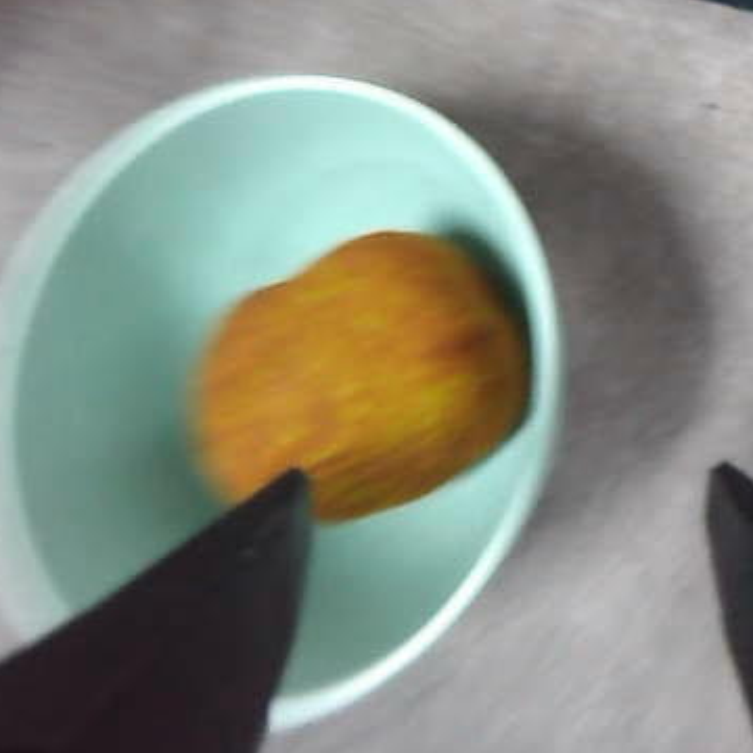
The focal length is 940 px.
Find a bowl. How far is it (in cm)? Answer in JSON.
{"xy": [93, 339], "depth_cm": 20.6}
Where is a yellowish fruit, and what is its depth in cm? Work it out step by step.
Location: (367, 375)
Opposite edges: (204, 469), (503, 301)
Span in the image = sqrt((503 - 204)^2 + (469 - 301)^2) = 343 px
Actual span ≈ 7.0 cm
Depth = focal length * actual span / span in the image = 940 * 7.0 / 343 = 19.2 cm
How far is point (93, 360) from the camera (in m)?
0.206
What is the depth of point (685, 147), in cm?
21.9
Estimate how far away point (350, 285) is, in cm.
18.9
